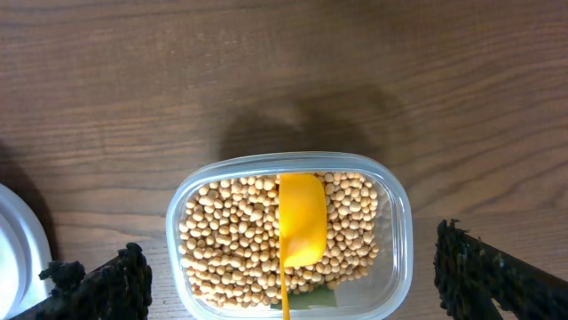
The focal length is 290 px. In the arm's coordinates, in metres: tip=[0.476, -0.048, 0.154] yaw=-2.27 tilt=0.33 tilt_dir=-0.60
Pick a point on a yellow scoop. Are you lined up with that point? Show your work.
Yellow scoop: at (303, 196)
Spot straight below the gripper: (287, 195)
Error right in the picture ~ 0.011 m
Error up in the picture ~ 0.000 m
Picture right, in the arm's axes = (cos(yaw), sin(yaw)) = (cos(-2.27), sin(-2.27)) = (-0.644, -0.765)
Picture up, in the arm's axes = (-sin(yaw), cos(yaw)) = (0.765, -0.644)
Move = error right * picture right + error up * picture up = 0.011 * (-0.644, -0.765) + 0.000 * (0.765, -0.644) = (-0.007, -0.008) m
Goal = tip + move = (0.476, -0.048) + (-0.007, -0.008) = (0.469, -0.056) m
Length of the move = sqrt((-0.007)**2 + (-0.008)**2) = 0.011 m
Lined up (within 0.02 m)? 0.011 < 0.02, so yes
